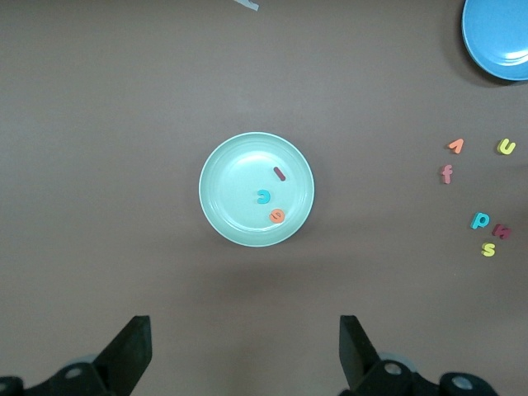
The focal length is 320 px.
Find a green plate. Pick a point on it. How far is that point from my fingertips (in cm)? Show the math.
Where the fingertips would meet: at (246, 322), depth ~ 16.4 cm
Green plate: at (223, 211), depth ~ 56.8 cm
Forward = object depth - fingertip depth = 56.8 - 16.4 = 40.4 cm
Right of the fingertips ~ -6.5 cm
Down from the fingertips ~ -4.5 cm
Distance = sqrt(forward**2 + right**2 + down**2) = sqrt(40.4**2 + (-6.5)**2 + (-4.5)**2) = 41.2 cm
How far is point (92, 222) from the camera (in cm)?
58.1
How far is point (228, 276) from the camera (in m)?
0.594
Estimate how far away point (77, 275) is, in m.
0.595
